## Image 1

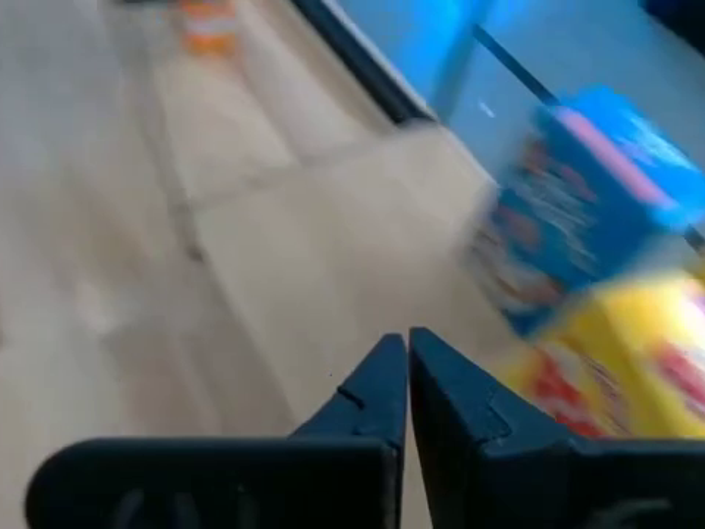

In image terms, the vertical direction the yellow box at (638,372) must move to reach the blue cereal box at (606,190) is up.
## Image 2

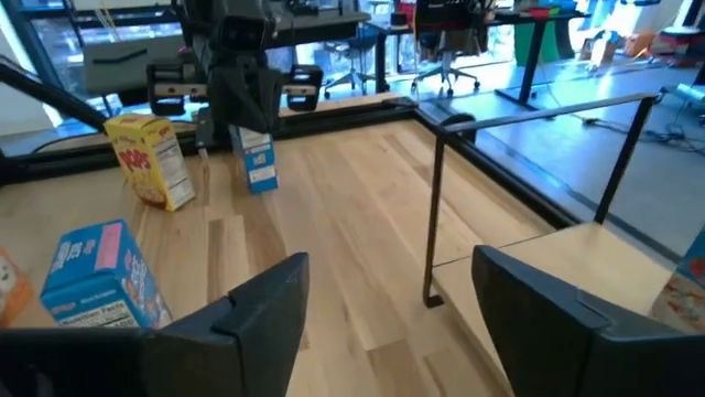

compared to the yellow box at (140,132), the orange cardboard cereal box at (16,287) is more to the left in this shot.
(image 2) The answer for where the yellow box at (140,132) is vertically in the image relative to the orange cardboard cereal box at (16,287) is up.
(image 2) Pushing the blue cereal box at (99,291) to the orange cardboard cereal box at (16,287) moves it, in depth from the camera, farther
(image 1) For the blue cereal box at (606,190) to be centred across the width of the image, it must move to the left.
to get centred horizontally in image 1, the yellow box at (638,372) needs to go left.
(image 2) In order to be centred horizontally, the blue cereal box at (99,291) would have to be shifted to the right.
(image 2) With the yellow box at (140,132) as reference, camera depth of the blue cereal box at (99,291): closer.
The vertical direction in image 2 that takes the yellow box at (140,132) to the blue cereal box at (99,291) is down.
